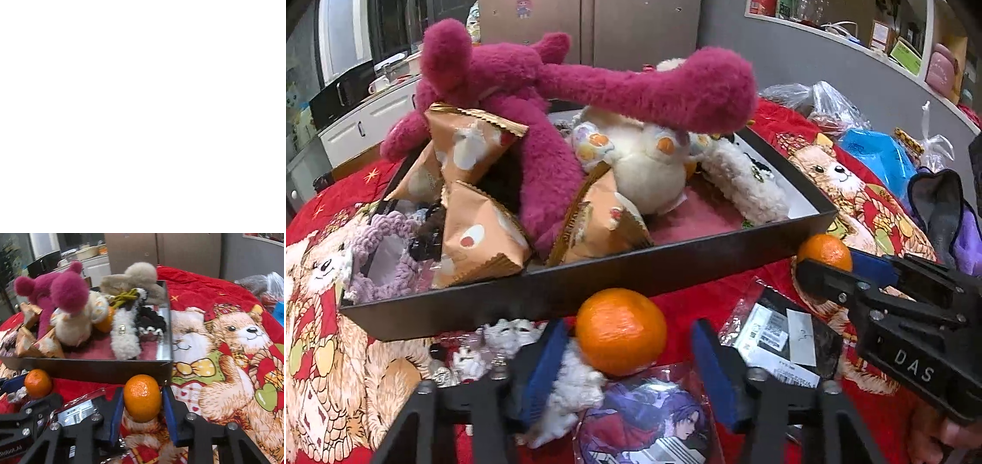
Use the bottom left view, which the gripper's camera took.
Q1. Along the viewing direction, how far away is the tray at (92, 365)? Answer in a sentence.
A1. The tray at (92, 365) has a depth from the camera of 5.0 in.

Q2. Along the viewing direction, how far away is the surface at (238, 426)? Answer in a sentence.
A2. The surface at (238, 426) has a depth from the camera of 2.3 in.

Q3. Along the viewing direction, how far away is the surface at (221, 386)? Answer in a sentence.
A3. The surface at (221, 386) has a depth from the camera of 5.0 in.

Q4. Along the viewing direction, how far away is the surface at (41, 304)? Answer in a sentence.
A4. The surface at (41, 304) has a depth from the camera of 6.9 in.

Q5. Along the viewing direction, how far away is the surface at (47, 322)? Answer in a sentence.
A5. The surface at (47, 322) has a depth from the camera of 6.5 in.

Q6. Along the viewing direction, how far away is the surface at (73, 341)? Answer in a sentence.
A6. The surface at (73, 341) has a depth from the camera of 6.3 in.

